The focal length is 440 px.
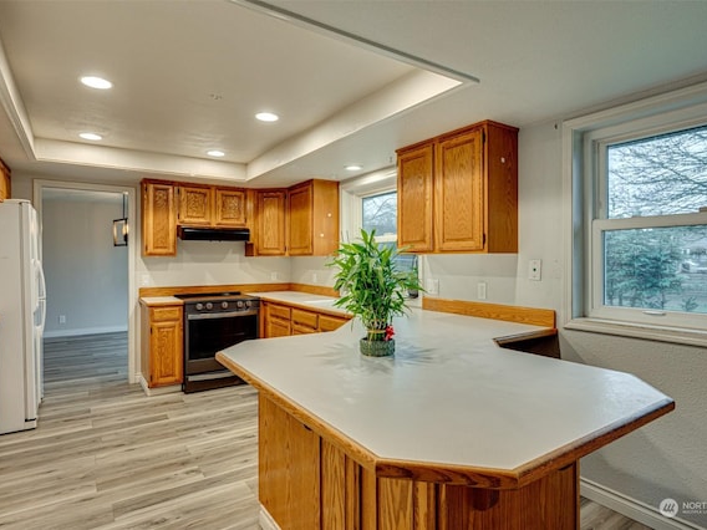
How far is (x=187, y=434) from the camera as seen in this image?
3.22 metres

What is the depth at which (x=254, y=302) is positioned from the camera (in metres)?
4.52

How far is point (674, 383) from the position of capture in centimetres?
210

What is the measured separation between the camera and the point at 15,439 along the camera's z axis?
3.12 m

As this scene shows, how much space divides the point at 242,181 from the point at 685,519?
13.8 feet

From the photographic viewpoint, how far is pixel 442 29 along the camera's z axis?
1593mm

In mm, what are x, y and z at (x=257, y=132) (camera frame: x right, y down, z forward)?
(-752, -1033, 3414)

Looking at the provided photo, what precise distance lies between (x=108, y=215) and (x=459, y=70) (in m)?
7.19

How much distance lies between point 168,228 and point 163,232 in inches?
2.4

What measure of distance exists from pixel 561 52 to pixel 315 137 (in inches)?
72.6

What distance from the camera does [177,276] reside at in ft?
15.8

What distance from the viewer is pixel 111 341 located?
6617mm

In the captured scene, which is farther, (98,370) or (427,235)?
(98,370)

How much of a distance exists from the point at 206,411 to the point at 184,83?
2.61 metres

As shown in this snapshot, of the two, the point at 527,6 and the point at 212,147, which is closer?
the point at 527,6

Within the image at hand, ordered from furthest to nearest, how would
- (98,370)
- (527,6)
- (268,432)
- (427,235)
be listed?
(98,370) → (427,235) → (268,432) → (527,6)

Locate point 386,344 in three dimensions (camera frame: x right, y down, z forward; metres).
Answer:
(0.14, 0.34, 1.87)

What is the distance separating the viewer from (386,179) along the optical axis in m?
3.96

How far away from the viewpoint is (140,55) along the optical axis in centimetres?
212

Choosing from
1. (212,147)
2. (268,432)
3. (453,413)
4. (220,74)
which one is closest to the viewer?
(453,413)

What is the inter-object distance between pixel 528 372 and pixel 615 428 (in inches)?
19.4

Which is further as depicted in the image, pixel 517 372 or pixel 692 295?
pixel 692 295

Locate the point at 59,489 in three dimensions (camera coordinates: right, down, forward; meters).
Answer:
(-1.65, 1.26, 2.46)
